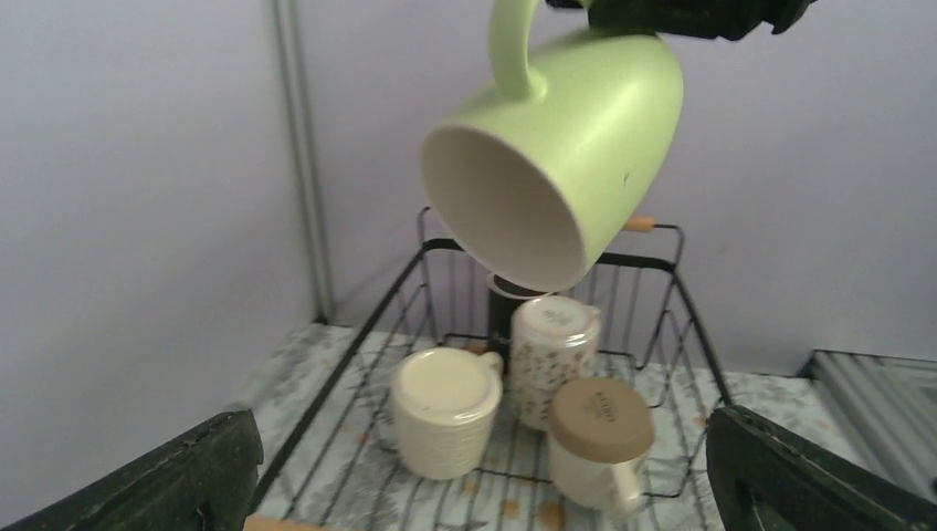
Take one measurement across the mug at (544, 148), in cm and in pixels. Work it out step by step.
True size ≈ 10.6 cm
Endpoints: (485, 266), (603, 33)
Apparent size = √((603 − 485)² + (266 − 33)²) = 261 px
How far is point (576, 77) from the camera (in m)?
0.17
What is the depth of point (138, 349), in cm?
43.7
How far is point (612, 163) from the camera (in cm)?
16.7
